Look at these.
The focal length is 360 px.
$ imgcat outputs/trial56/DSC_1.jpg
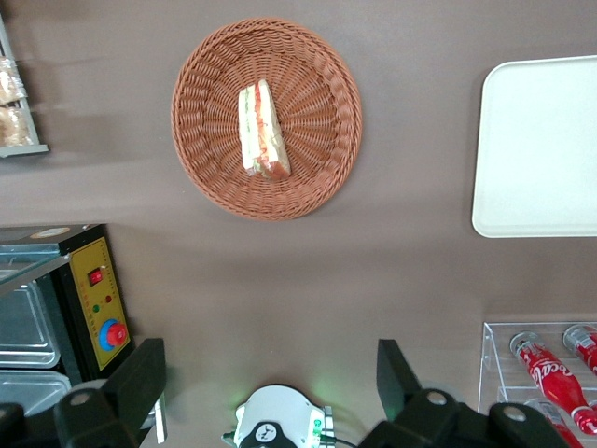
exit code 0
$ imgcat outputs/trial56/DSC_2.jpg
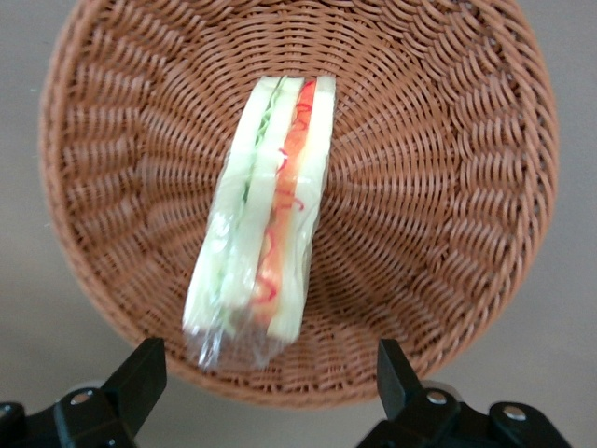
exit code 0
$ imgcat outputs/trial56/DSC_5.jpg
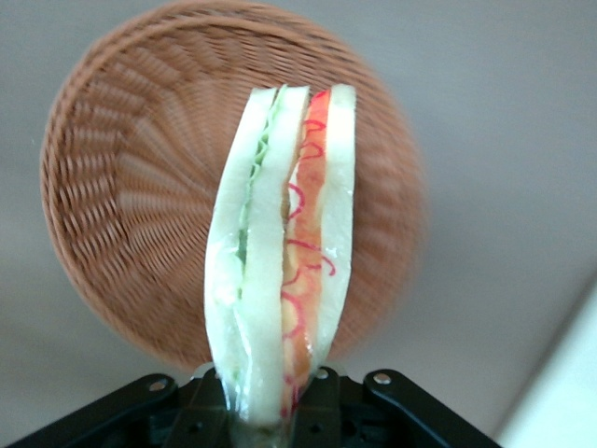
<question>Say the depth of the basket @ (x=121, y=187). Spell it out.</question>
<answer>thirty-two centimetres</answer>
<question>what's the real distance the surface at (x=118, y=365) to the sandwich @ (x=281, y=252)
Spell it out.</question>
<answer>thirty-five centimetres</answer>
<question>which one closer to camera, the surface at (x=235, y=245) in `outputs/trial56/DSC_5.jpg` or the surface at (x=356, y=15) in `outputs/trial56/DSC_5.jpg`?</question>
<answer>the surface at (x=235, y=245) in `outputs/trial56/DSC_5.jpg`</answer>
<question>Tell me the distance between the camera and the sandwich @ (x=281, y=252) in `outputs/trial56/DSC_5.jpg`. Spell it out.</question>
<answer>twelve centimetres</answer>
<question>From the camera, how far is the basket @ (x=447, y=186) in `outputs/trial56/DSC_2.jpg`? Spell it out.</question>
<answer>twenty-three centimetres</answer>
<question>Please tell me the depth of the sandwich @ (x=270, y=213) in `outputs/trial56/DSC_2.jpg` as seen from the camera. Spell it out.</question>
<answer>seventeen centimetres</answer>
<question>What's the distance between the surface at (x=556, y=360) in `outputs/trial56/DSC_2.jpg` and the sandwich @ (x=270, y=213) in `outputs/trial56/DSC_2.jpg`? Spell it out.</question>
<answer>twenty-five centimetres</answer>
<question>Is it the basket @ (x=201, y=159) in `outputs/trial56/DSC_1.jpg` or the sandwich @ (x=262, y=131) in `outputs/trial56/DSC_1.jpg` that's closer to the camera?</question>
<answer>the sandwich</answer>
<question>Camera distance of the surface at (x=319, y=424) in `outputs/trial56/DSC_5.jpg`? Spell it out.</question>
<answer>nine centimetres</answer>
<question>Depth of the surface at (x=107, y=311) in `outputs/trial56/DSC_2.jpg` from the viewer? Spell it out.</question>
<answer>twenty-three centimetres</answer>
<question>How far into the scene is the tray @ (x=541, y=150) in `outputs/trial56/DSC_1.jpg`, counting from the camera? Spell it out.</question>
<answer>fifty-four centimetres</answer>
